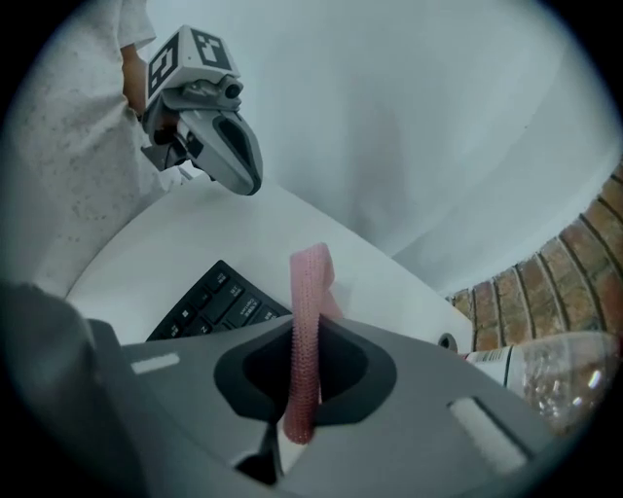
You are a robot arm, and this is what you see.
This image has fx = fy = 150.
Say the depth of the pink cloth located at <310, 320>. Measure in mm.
84 mm

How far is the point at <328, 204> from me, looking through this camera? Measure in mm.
373 mm

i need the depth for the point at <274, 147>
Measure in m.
0.340 m

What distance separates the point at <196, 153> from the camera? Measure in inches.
3.9 in

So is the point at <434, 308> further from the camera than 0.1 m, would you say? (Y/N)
Y

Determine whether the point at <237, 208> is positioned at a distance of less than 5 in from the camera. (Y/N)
N

